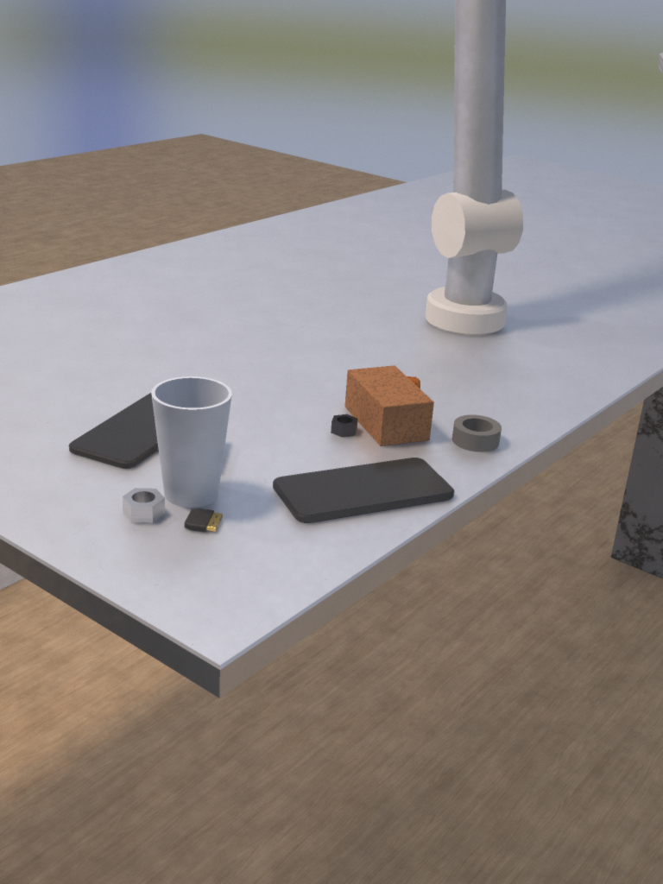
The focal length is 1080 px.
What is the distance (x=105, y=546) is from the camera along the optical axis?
35.81 inches

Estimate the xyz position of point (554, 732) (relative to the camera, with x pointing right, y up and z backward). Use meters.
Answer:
(0.438, -0.570, -2.118)

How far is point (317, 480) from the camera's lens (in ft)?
3.340

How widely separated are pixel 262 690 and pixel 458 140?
1.242 metres

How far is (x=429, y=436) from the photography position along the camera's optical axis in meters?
1.125

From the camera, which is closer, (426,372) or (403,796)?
(426,372)

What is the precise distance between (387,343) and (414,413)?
28.2 cm

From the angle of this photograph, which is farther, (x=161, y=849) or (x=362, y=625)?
(x=362, y=625)

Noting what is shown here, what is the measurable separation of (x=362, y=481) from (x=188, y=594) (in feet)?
0.771

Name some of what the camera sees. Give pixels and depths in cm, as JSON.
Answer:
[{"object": "box", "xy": [388, 405], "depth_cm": 109.1}]

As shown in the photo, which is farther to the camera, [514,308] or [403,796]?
[403,796]

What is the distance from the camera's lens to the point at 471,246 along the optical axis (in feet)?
4.468

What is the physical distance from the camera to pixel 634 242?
187.4cm

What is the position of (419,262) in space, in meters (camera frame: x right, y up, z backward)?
(0.137, 0.282, -1.690)

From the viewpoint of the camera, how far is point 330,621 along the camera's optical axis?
2.396 meters

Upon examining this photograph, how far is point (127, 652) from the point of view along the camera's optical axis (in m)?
2.257

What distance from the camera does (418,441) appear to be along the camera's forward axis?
3.683 feet

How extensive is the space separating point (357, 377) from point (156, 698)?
119.9cm
